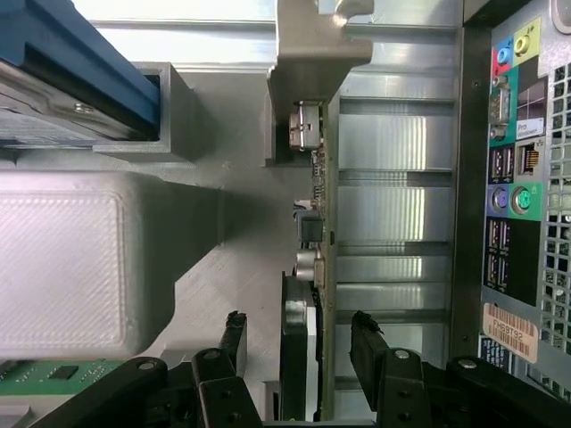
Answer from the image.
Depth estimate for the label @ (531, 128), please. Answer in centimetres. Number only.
15.1

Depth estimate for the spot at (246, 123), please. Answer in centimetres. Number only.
18.7

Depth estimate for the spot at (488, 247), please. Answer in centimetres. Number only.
18.0

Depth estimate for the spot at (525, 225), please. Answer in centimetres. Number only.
15.5

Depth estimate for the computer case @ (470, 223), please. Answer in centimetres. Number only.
18.3

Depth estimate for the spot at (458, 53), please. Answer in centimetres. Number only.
18.2

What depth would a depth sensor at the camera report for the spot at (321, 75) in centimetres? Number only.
8.1

